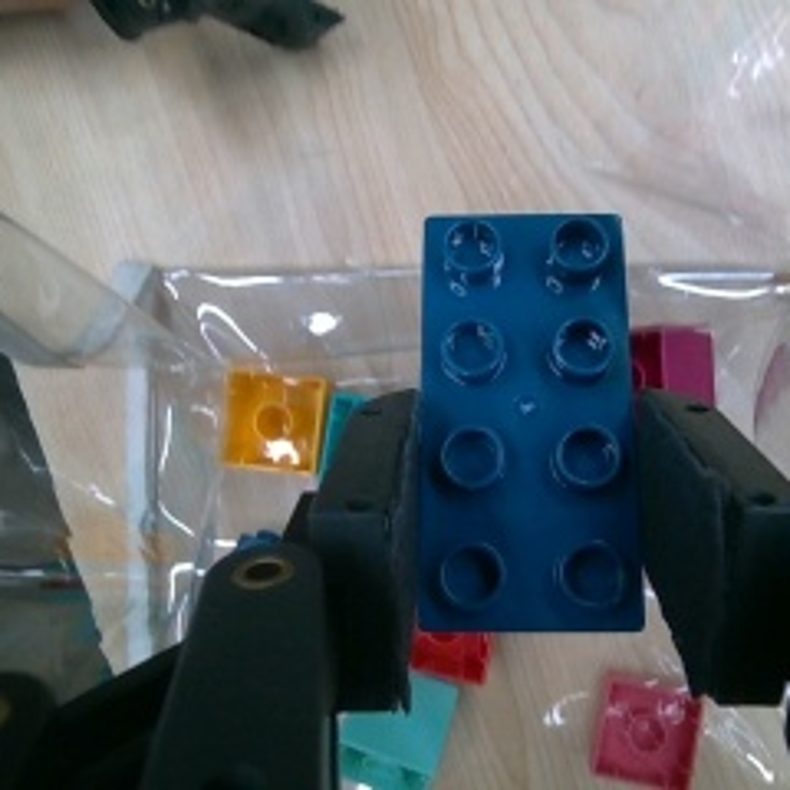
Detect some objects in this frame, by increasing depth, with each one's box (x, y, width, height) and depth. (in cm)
1. teal toy brick: [339, 672, 119, 118]; 21.8 cm
2. magenta toy brick: [629, 326, 89, 79]; 22.6 cm
3. red toy brick: [411, 629, 79, 56]; 22.9 cm
4. orange toy brick: [224, 372, 108, 102]; 23.1 cm
5. teal toy brick: [319, 392, 50, 85]; 23.5 cm
6. red toy brick: [592, 672, 109, 118]; 23.7 cm

